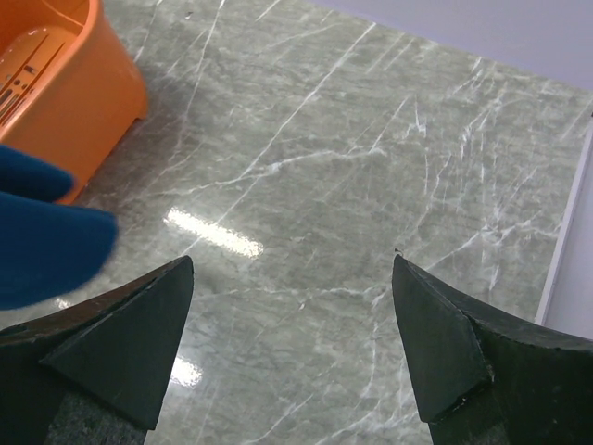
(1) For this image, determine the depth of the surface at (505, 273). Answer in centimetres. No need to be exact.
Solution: about 44 cm
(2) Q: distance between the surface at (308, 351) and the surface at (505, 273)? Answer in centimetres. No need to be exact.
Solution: about 26 cm
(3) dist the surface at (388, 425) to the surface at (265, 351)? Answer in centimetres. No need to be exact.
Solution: about 16 cm
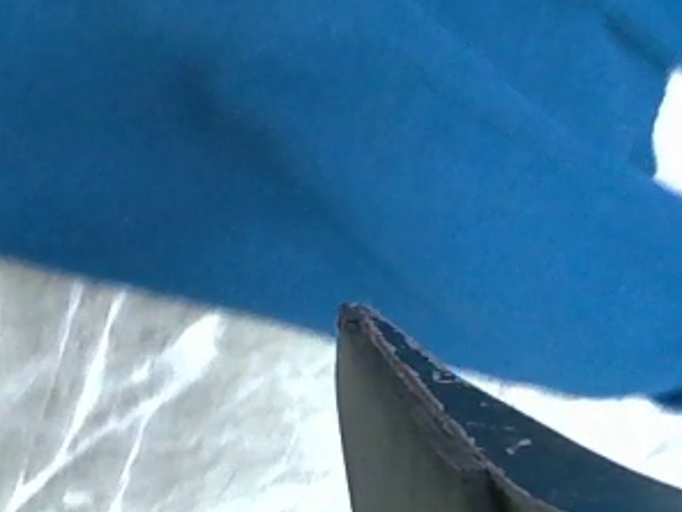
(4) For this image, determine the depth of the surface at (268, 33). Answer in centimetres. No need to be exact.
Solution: about 24 cm
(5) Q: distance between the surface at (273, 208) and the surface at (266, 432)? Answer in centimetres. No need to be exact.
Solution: about 7 cm
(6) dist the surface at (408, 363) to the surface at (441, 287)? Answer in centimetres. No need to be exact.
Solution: about 17 cm
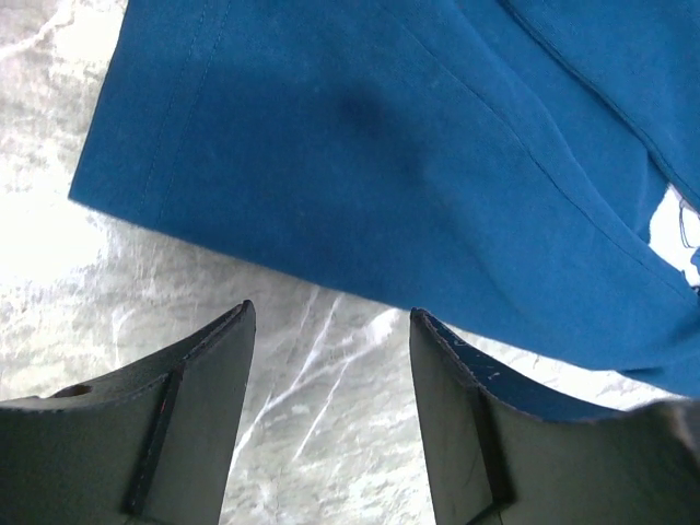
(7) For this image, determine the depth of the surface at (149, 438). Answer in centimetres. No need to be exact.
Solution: about 7 cm
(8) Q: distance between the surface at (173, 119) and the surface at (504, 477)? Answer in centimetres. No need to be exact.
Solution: about 14 cm
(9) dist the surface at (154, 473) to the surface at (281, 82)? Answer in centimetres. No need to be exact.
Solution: about 12 cm
